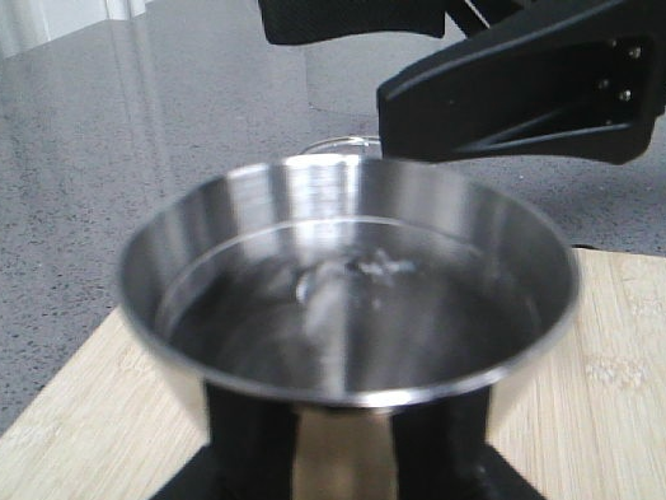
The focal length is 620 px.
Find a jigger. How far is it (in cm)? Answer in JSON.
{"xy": [346, 311], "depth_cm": 9.7}
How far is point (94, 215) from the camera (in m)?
0.352
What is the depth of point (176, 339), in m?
0.081
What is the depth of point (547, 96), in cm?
17.2
